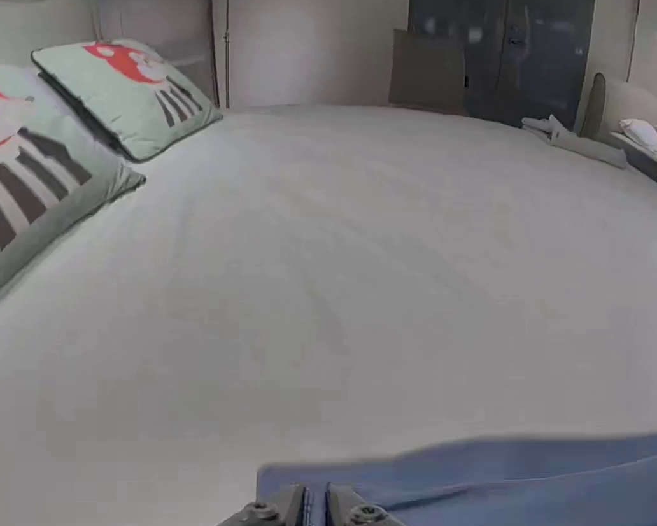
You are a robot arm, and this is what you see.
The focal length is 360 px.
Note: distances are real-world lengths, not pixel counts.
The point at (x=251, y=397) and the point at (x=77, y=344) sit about 0.167 meters from each other.
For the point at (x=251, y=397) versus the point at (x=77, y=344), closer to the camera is the point at (x=251, y=397).
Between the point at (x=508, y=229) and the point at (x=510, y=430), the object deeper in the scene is the point at (x=508, y=229).
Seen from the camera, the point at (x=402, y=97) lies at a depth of 1.736 meters.
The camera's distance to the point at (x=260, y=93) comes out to 2.485 meters.
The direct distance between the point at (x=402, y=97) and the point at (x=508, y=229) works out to 1.552 meters.
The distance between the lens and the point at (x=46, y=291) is 0.312 meters.
